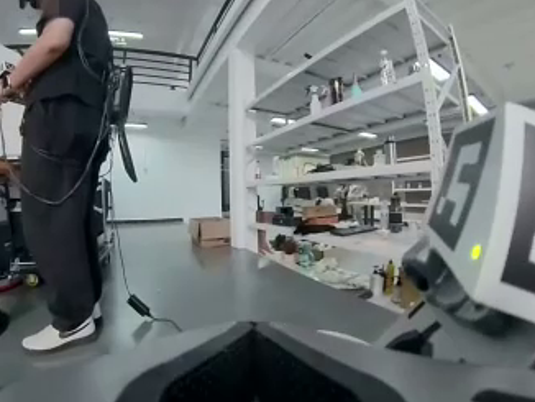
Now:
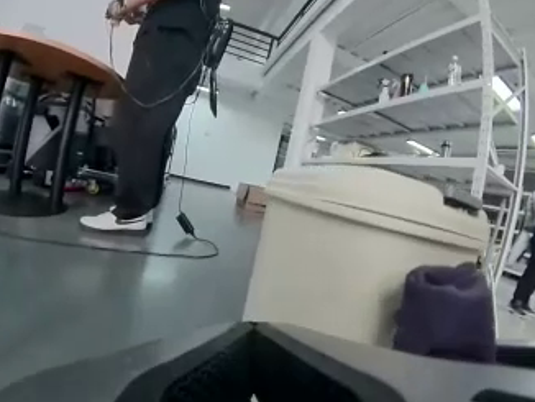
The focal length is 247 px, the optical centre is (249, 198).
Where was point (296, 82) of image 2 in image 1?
[223, 100]
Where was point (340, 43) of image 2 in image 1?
[258, 53]
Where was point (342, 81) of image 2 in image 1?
[268, 94]
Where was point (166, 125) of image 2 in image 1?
[83, 211]
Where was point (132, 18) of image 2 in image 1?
[19, 97]
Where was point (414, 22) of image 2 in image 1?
[329, 17]
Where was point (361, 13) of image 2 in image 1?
[274, 20]
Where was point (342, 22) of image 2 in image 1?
[256, 31]
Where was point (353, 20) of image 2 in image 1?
[267, 28]
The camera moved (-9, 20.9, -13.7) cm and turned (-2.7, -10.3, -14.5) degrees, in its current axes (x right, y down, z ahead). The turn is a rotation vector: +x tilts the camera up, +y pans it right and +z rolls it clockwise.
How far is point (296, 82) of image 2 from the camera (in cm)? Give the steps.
Match in image 1: (223, 100)
Lens distortion: too large to triangulate
Depth by eye: about 443.0 cm
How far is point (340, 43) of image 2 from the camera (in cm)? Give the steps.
Match in image 1: (258, 53)
Lens distortion: too large to triangulate
Depth by eye: about 304.1 cm
